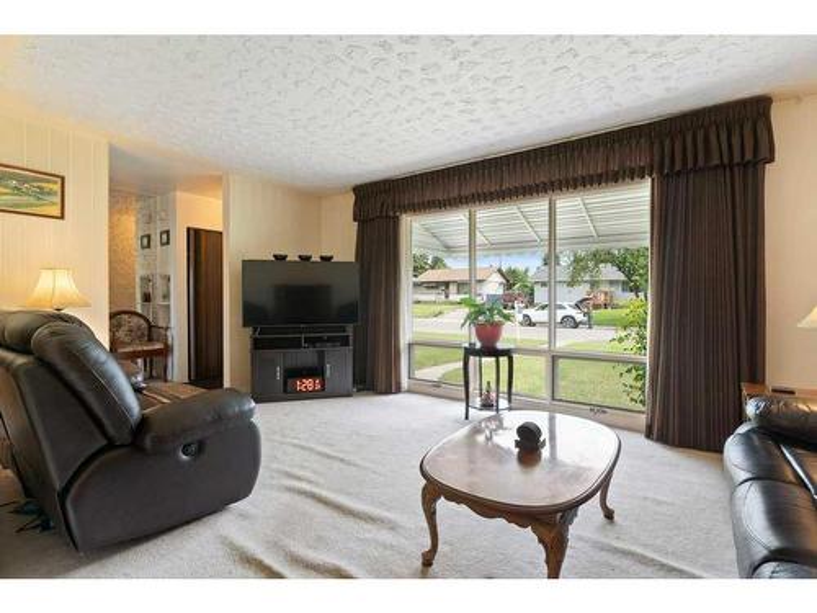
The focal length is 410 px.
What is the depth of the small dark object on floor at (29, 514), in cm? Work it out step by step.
Edge pixels: (0, 503), (52, 528)
Real size ≈ 26.5 cm
Apparent size = √((52 - 0)² + (528 - 503)²) = 58 px
Distance from the camera = focal length × real size / apparent size = 410 × 26.5 / 58 = 187.3 cm
